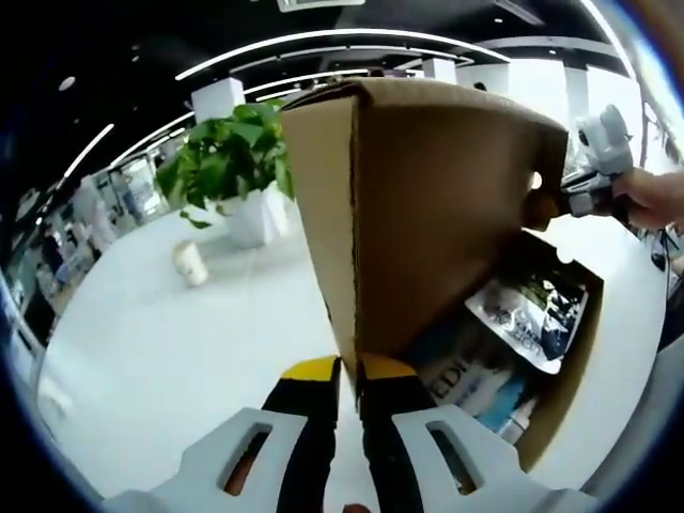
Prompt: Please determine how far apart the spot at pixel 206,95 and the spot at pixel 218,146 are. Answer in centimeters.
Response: approx. 548.0cm

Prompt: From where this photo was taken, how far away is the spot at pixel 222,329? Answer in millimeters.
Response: approx. 298mm

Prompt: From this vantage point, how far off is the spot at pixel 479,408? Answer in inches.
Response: approx. 5.4in

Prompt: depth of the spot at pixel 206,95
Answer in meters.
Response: approx. 3.372m

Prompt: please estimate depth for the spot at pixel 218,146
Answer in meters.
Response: approx. 0.312m

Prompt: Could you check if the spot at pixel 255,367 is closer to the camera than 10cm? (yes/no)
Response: no

